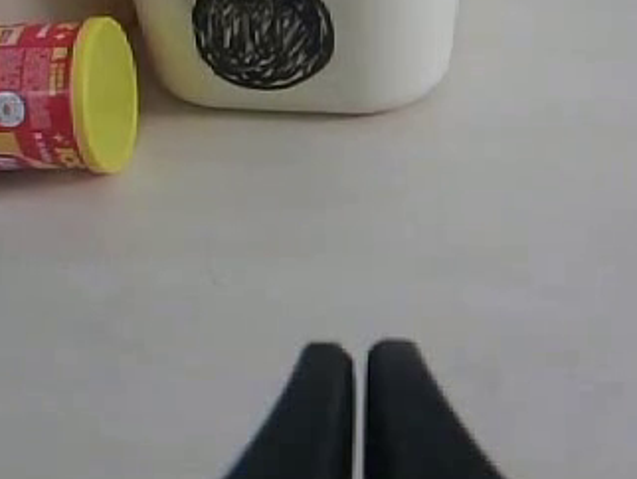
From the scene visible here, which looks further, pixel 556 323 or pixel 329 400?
pixel 556 323

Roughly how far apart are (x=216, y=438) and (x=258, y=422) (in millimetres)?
15

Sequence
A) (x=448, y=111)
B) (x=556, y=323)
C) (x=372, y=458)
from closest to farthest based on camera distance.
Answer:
1. (x=372, y=458)
2. (x=556, y=323)
3. (x=448, y=111)

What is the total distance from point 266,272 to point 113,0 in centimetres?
21.7

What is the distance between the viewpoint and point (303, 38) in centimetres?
45.2

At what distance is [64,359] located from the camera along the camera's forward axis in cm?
37.5

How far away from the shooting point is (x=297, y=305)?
1.264 feet

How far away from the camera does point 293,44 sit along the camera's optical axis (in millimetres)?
455

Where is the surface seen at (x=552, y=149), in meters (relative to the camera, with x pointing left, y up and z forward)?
(-0.110, 0.042, 0.449)

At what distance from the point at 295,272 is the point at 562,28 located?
0.787 feet

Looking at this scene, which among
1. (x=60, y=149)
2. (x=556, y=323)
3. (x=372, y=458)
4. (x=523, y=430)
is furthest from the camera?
(x=60, y=149)

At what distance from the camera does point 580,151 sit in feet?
1.464

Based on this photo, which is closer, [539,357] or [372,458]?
[372,458]

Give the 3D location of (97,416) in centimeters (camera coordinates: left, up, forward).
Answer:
(7.6, -6.1, 35.4)

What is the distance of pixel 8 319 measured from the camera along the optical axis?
0.395 m

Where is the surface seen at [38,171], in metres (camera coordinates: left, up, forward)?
(0.132, 0.033, 0.468)

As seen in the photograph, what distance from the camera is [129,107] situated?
18.30 inches

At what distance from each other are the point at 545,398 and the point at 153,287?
0.527 feet

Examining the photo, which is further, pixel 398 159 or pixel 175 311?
pixel 398 159

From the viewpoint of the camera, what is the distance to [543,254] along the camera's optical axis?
0.395m

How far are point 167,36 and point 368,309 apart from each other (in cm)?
18.1

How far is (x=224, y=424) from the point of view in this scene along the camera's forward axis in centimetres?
34.5

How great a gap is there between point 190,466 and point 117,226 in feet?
0.446
